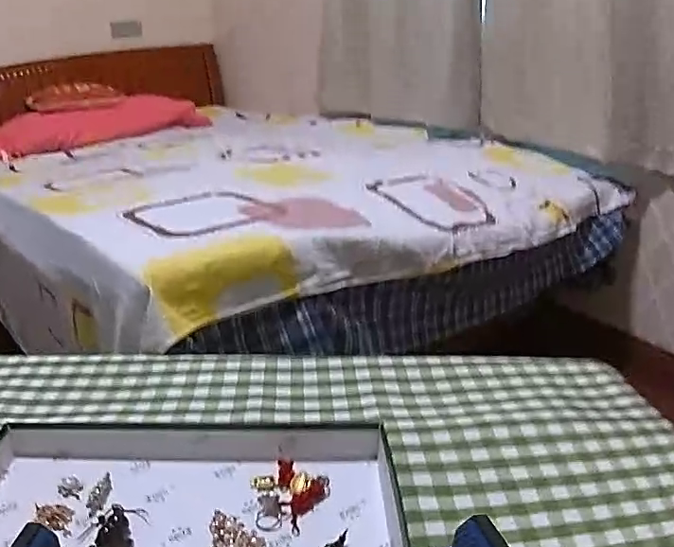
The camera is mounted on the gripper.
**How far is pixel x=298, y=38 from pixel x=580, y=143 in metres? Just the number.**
1.42

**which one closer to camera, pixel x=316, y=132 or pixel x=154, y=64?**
pixel x=316, y=132

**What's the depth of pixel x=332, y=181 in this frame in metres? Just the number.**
1.21

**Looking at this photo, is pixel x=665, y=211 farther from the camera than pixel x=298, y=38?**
No.

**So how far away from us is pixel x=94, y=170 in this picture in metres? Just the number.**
1.42

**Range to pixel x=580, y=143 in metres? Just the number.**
1.57

